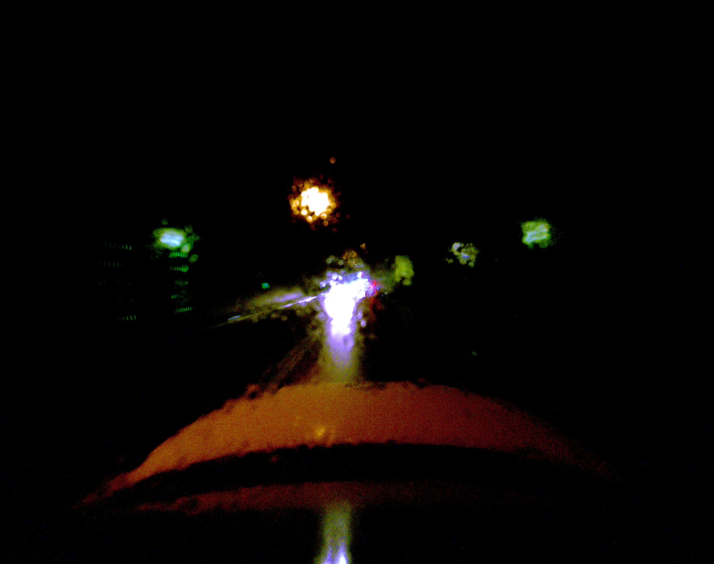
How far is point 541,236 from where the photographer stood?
8.81 meters

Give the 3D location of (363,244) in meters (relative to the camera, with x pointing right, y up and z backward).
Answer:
(0.22, 4.39, -33.30)

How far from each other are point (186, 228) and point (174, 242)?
4.27 ft

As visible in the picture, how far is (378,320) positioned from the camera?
109ft

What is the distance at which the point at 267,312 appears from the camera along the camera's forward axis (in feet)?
45.6

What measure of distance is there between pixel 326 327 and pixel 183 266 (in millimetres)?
5394

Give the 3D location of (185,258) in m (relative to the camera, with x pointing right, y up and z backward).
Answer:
(-6.41, 0.79, -9.69)

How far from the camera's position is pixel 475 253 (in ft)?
44.0

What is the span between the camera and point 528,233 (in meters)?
8.96

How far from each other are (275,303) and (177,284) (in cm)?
937

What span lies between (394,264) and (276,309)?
20.5 m

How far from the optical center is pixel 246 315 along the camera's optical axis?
12019mm

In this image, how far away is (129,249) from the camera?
7919 mm

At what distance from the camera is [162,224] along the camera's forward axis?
28.5ft

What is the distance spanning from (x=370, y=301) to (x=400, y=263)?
608 cm

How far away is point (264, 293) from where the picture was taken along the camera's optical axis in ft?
57.9

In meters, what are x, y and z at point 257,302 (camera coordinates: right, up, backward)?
(-6.37, -1.35, -16.23)
